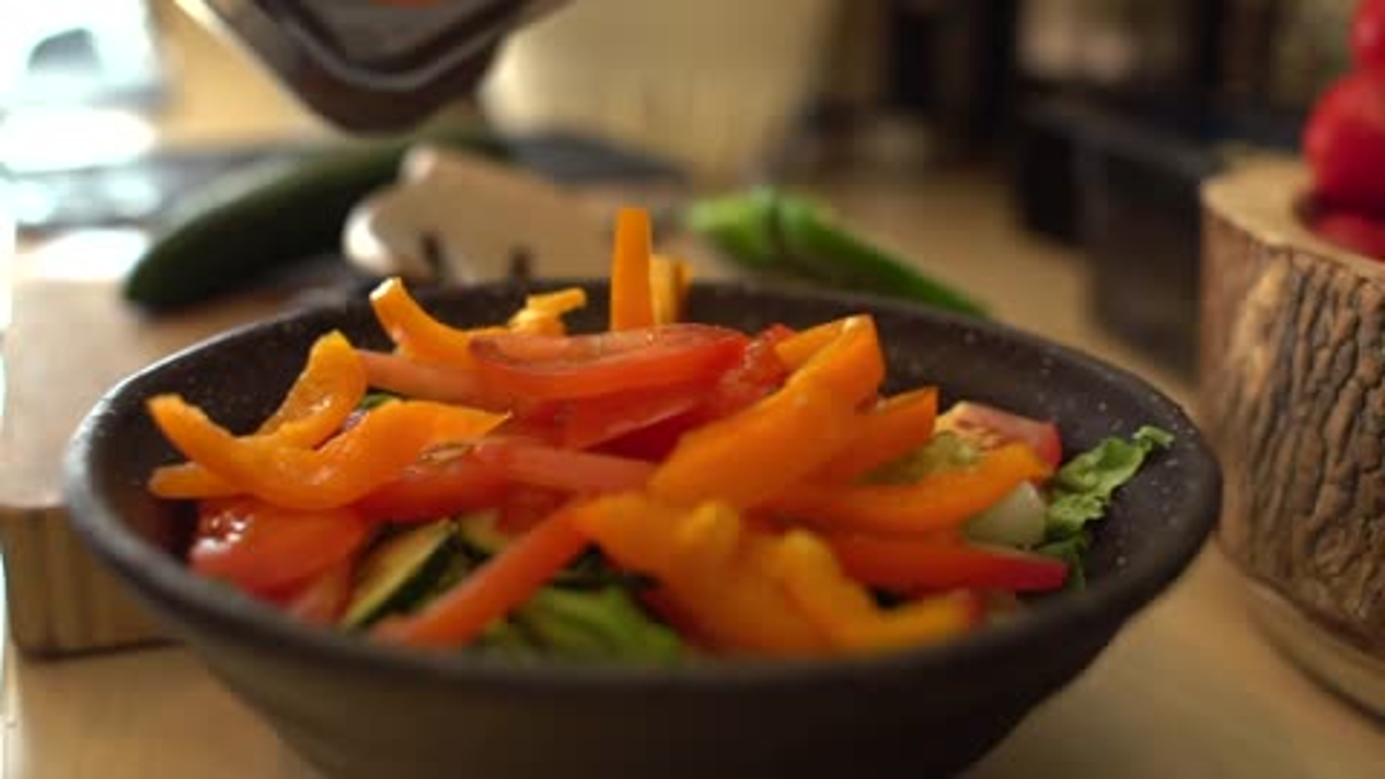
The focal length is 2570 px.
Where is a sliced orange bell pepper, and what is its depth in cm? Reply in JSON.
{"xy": [324, 463], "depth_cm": 57.3}
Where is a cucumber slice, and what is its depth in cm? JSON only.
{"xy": [402, 572], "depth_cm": 55.2}
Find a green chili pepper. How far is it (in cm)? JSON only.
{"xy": [815, 249], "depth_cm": 79.2}
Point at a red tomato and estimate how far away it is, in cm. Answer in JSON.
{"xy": [604, 359], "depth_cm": 58.4}
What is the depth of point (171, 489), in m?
0.580
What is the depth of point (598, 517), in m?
0.533
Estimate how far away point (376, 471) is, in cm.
57.3
